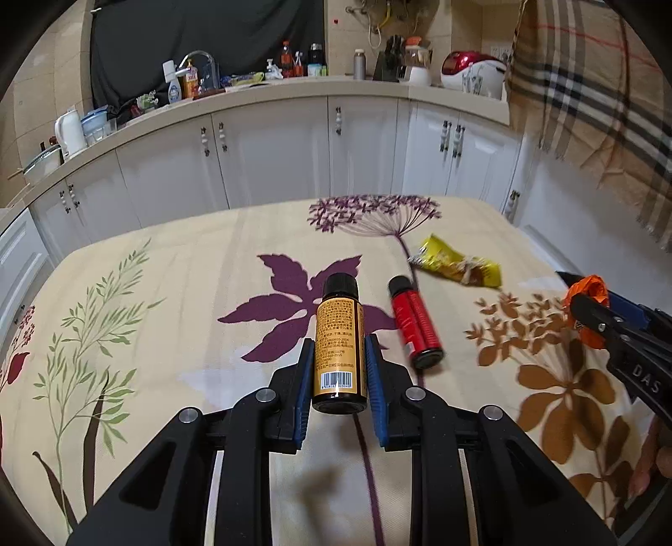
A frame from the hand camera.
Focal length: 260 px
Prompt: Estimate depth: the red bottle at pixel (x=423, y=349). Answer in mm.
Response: 141 mm.

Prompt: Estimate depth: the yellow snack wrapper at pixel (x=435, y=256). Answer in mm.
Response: 215 mm.

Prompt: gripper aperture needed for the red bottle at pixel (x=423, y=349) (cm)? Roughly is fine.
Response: 2 cm.

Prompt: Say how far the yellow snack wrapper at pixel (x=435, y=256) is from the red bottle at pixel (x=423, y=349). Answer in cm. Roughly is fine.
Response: 10 cm.

